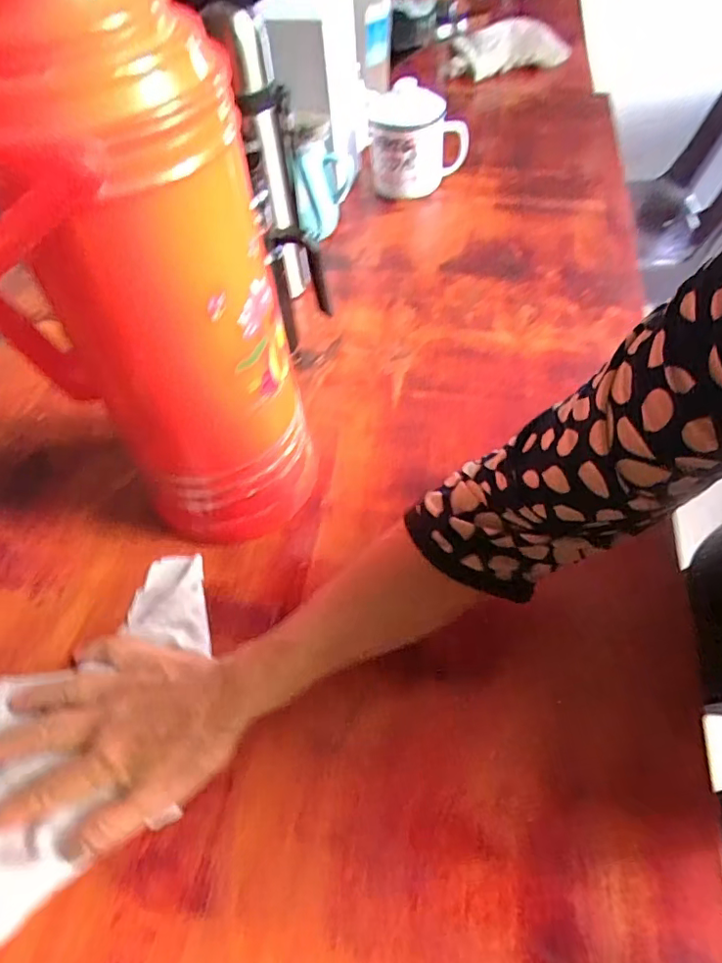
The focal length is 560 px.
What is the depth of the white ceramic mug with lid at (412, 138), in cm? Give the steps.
Opposite edges: (411, 77), (411, 200)
Real size ≈ 16.0 cm
Apparent size = 200 - 77 = 123 px
Distance from the camera = focal length * real size / apparent size = 560 * 16.0 / 123 = 72.8 cm
